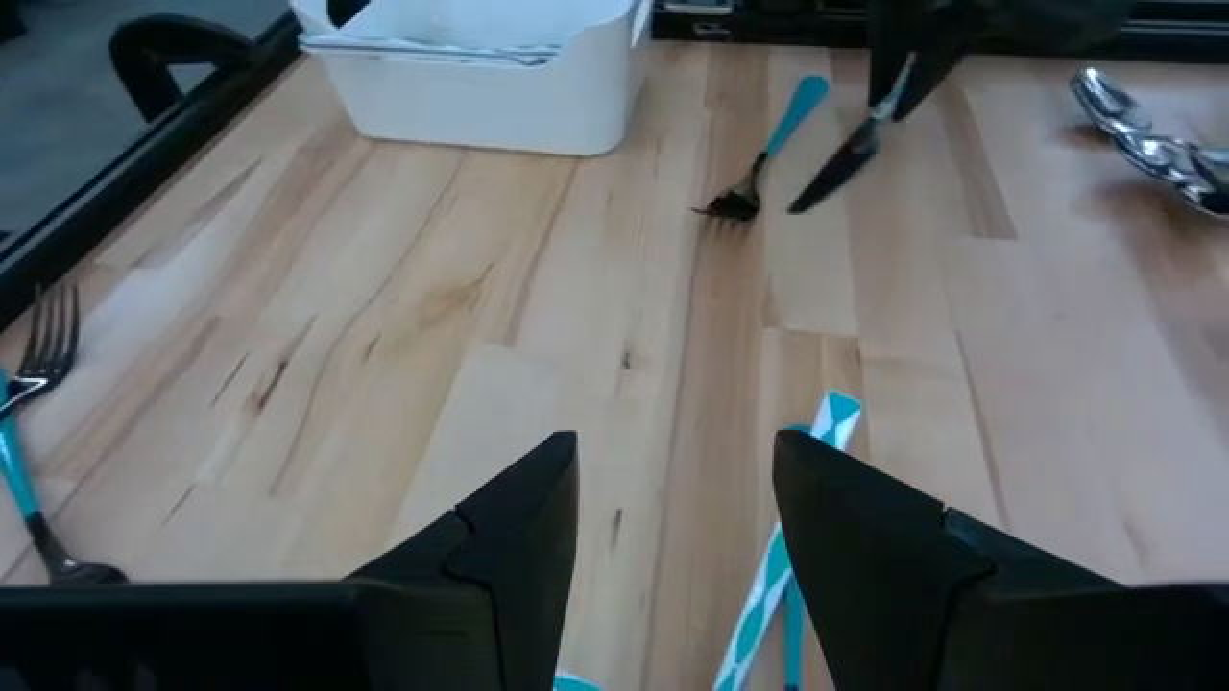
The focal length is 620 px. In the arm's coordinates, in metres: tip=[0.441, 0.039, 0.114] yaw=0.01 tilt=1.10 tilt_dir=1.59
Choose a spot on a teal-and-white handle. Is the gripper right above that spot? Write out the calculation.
Teal-and-white handle: at (838, 415)
Where the gripper would land: (660, 666)
Error right in the picture ~ 0.070 m
Error up in the picture ~ 0.083 m
Picture right, in the arm's axes = (cos(yaw), sin(yaw)) = (cos(0.01), sin(0.01)) = (1.000, 0.010)
Picture up, in the arm's axes = (-sin(yaw), cos(yaw)) = (-0.010, 1.000)
Move = error right * picture right + error up * picture up = 0.070 * (1.000, 0.010) + 0.083 * (-0.010, 1.000) = (0.069, 0.084) m
Goal = tip + move = (0.441, 0.039) + (0.069, 0.084) = (0.510, 0.123) m
Length of the move = sqrt(0.069**2 + 0.084**2) = 0.109 m
Lined up (within 0.02 m)? 0.109 >= 0.02, so no
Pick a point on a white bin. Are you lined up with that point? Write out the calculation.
White bin: at (419, 95)
Where the gripper would land: (660, 666)
Error right in the picture ~ -0.132 m
Error up in the picture ~ 0.300 m
Picture right, in the arm's axes = (cos(yaw), sin(yaw)) = (cos(0.01), sin(0.01)) = (1.000, 0.010)
Picture up, in the arm's axes = (-sin(yaw), cos(yaw)) = (-0.010, 1.000)
Move = error right * picture right + error up * picture up = -0.132 * (1.000, 0.010) + 0.300 * (-0.010, 1.000) = (-0.135, 0.299) m
Goal = tip + move = (0.441, 0.039) + (-0.135, 0.299) = (0.306, 0.338) m
Length of the move = sqrt((-0.135)**2 + 0.299**2) = 0.328 m
Lined up (within 0.02 m)? 0.328 >= 0.02, so no
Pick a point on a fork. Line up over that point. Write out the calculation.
Fork: at (48, 357)
Where the gripper would land: (660, 666)
Error right in the picture ~ -0.277 m
Error up in the picture ~ 0.130 m
Picture right, in the arm's axes = (cos(yaw), sin(yaw)) = (cos(0.01), sin(0.01)) = (1.000, 0.010)
Picture up, in the arm's axes = (-sin(yaw), cos(yaw)) = (-0.010, 1.000)
Move = error right * picture right + error up * picture up = -0.277 * (1.000, 0.010) + 0.130 * (-0.010, 1.000) = (-0.278, 0.127) m
Goal = tip + move = (0.441, 0.039) + (-0.278, 0.127) = (0.163, 0.166) m
Length of the move = sqrt((-0.278)**2 + 0.127**2) = 0.306 m
Lined up already (within 0.02 m)? 0.306 >= 0.02, so no
